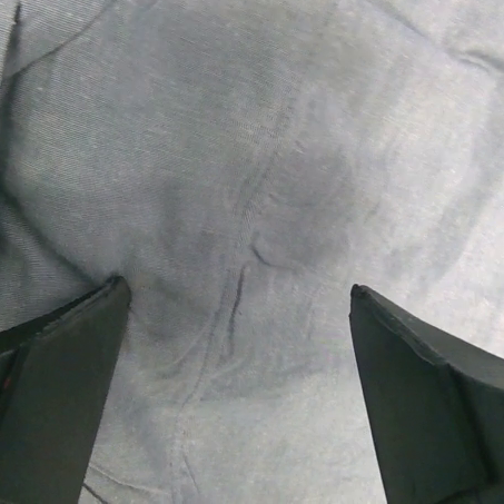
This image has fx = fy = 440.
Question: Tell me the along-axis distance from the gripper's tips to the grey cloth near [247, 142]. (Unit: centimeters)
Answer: Approximately 4.4 cm

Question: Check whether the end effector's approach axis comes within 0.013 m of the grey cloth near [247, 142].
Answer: Nope

